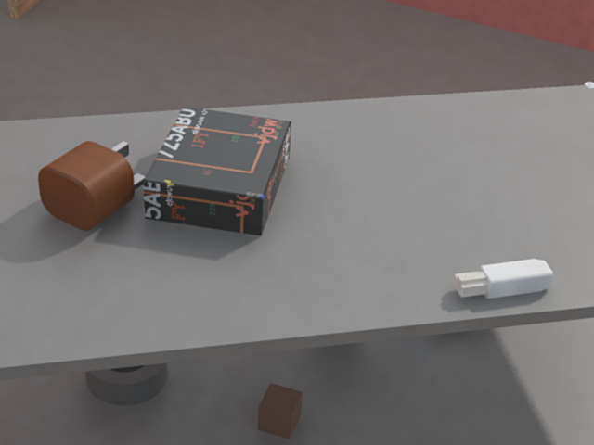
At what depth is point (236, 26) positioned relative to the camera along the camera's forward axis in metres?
3.710

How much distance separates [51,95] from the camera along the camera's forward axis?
327.7 centimetres

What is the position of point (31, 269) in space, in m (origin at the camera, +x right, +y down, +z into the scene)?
(-0.144, 0.025, 0.583)

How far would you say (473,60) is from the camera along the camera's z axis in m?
3.591

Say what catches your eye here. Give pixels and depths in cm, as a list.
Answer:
- charger [88,184]: 59.3 cm
- plug [505,279]: 57.5 cm

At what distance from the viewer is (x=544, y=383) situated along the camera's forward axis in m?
0.718

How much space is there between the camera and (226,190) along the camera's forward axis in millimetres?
603

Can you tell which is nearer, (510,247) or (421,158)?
(510,247)

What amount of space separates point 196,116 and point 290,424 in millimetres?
199

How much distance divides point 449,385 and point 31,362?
29.9 cm

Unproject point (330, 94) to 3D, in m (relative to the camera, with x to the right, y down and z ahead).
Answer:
(0.106, -0.402, 3.365)

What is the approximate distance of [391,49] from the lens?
362.7 centimetres

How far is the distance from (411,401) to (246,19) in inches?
125.27

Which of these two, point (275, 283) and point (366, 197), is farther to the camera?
point (366, 197)

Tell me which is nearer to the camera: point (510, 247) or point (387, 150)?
point (510, 247)

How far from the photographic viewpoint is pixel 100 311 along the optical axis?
1.832 ft

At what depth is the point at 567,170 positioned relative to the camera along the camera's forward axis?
688 millimetres

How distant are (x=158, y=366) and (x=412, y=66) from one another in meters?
2.954
